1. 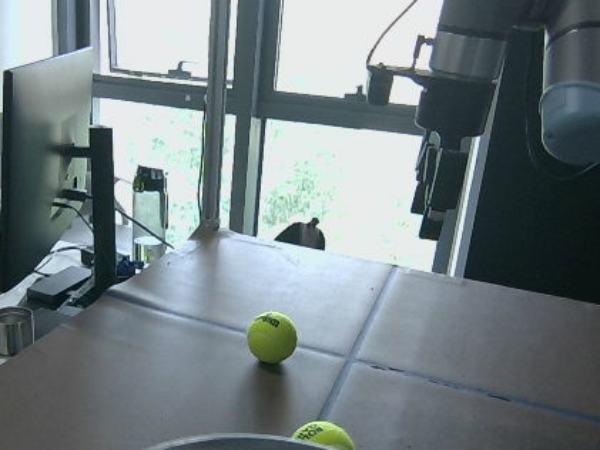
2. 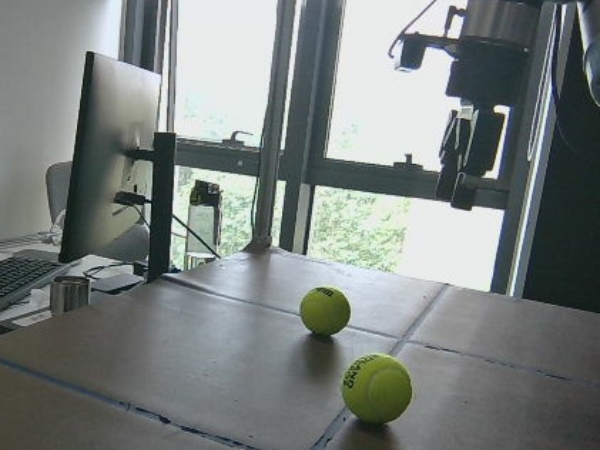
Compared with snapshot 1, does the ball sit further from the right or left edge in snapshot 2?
left
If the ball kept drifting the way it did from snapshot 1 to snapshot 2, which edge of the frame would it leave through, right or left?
right
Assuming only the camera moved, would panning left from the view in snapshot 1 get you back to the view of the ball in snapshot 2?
yes
